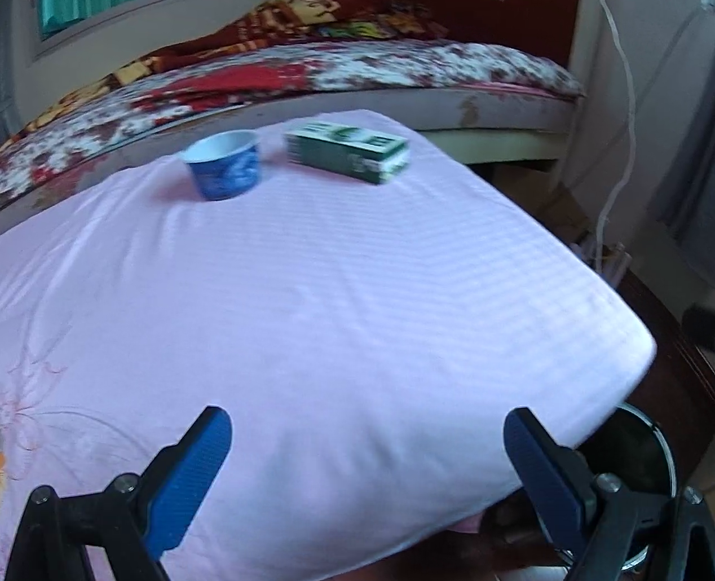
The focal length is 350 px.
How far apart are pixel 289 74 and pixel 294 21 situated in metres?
0.891

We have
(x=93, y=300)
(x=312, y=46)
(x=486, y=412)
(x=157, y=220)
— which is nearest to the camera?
(x=486, y=412)

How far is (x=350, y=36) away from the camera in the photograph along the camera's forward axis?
1076mm

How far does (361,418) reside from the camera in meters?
0.166

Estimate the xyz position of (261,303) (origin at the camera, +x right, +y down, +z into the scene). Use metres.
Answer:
(-0.064, 0.008, 0.224)

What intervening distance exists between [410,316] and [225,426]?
136 mm

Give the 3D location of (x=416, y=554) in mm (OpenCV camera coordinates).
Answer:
(93, 414, 424)

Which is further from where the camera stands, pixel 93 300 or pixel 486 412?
pixel 93 300

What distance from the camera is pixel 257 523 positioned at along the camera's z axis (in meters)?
0.128

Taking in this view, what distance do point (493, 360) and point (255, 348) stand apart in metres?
0.140

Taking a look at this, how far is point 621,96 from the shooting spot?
2.098ft

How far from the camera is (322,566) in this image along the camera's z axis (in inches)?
4.62

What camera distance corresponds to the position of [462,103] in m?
0.649

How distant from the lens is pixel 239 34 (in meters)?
1.118

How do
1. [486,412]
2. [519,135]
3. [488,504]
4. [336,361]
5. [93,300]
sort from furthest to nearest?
[519,135], [93,300], [336,361], [486,412], [488,504]

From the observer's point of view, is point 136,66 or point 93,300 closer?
point 93,300

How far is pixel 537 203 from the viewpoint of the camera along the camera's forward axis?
0.967 metres

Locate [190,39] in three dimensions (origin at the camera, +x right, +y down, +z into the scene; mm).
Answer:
(-844, -1287, 1257)

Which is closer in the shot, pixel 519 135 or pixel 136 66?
pixel 519 135

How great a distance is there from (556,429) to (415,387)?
0.086 metres

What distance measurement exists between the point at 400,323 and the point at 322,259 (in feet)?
0.265

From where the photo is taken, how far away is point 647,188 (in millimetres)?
676

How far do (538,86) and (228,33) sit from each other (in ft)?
4.157
